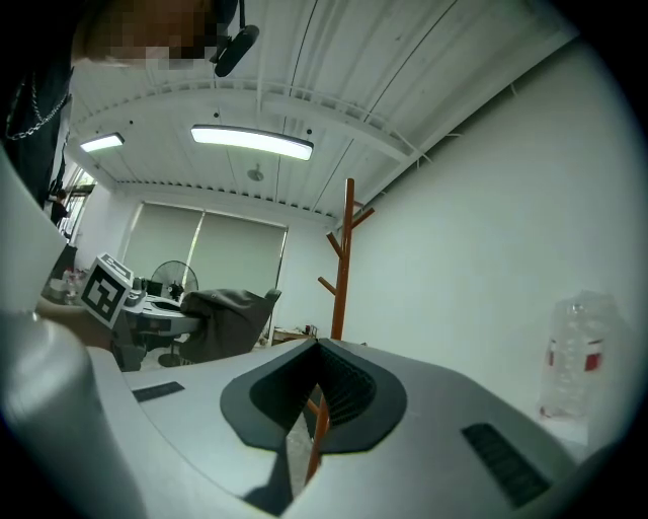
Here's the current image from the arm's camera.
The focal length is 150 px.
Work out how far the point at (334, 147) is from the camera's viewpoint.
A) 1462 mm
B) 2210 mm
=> A
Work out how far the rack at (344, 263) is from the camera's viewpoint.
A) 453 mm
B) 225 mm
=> A
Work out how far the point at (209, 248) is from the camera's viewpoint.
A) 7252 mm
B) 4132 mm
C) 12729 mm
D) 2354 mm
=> D
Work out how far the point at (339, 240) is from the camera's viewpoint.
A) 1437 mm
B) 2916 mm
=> B
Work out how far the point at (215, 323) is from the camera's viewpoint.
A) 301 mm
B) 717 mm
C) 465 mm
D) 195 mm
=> D
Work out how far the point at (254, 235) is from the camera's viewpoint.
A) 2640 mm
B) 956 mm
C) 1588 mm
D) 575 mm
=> A
